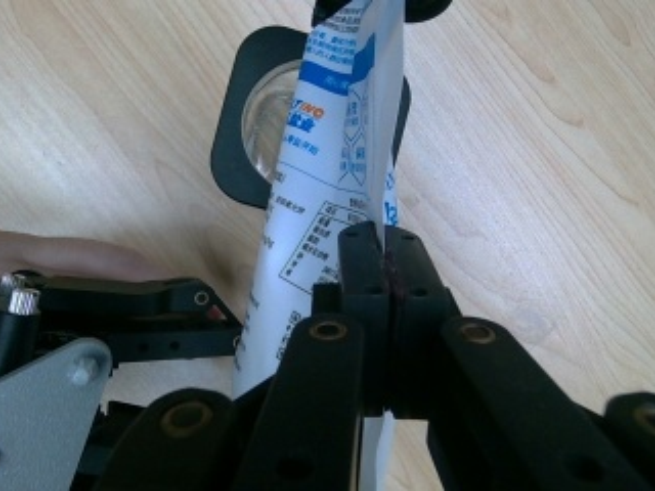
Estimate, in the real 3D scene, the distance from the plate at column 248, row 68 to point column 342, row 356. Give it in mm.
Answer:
143 millimeters
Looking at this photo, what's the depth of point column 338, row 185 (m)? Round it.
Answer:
0.13 meters
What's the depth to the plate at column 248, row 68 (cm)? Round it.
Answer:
18 centimeters
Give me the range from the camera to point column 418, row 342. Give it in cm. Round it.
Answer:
8 centimeters
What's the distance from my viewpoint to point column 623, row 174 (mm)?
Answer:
282 millimeters
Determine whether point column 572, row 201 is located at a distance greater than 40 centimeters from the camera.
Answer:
No
